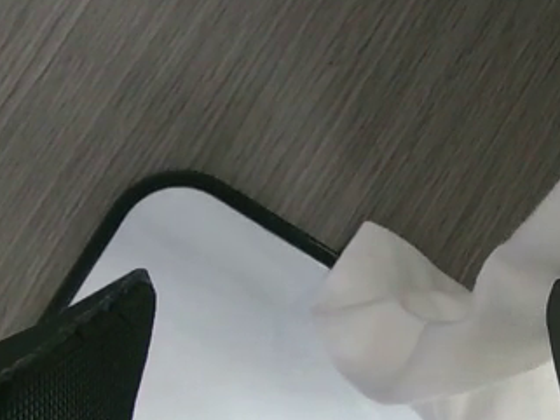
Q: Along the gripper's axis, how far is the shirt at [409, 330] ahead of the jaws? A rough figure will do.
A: 2 cm
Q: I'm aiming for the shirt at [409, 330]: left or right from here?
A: right
